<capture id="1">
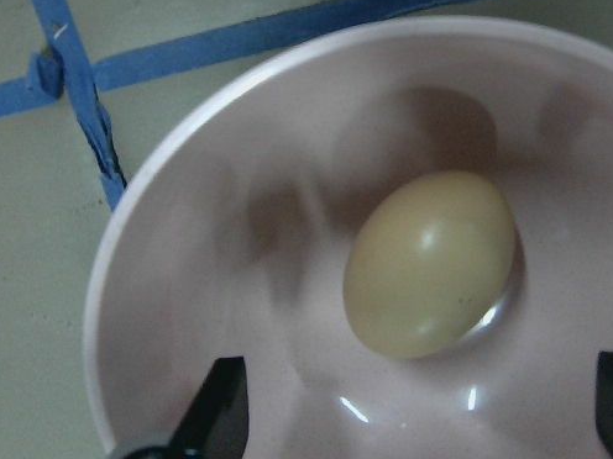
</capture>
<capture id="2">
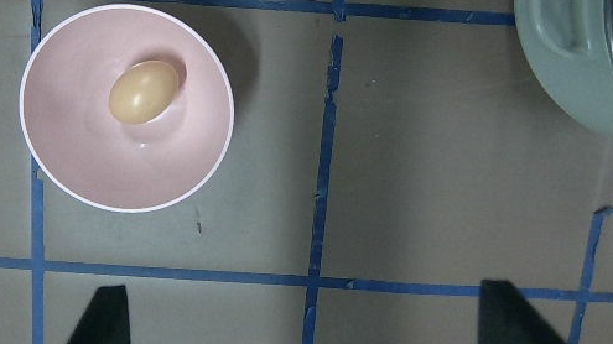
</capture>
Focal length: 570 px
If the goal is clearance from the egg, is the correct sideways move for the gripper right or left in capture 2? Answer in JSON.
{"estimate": "right"}

